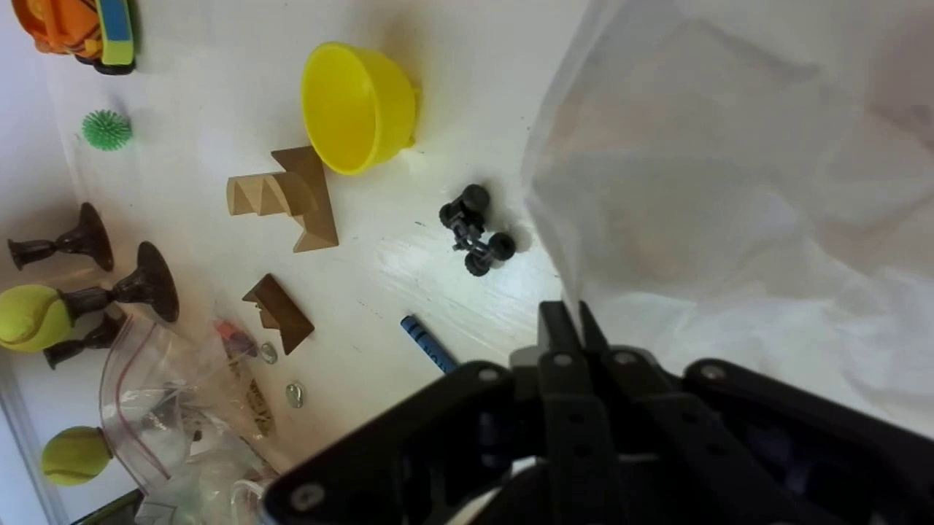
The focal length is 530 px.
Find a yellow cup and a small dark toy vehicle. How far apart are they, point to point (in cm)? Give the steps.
Yellow cup: pixel (365, 82), depth ≈ 25.7 cm
Small dark toy vehicle: pixel (462, 212), depth ≈ 24.8 cm
Offset in the image plane ≈ 7.9 cm
Depth offset = 25.7 - 24.8 = 0.9 cm
Straight-line distance = √(offset in the image plane² + depth offset²) = √(7.9² + 0.9²) = 8.0 cm
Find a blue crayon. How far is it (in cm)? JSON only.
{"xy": [419, 332], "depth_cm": 31.6}
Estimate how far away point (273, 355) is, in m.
0.469
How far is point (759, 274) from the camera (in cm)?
18.1
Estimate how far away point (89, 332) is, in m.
0.719
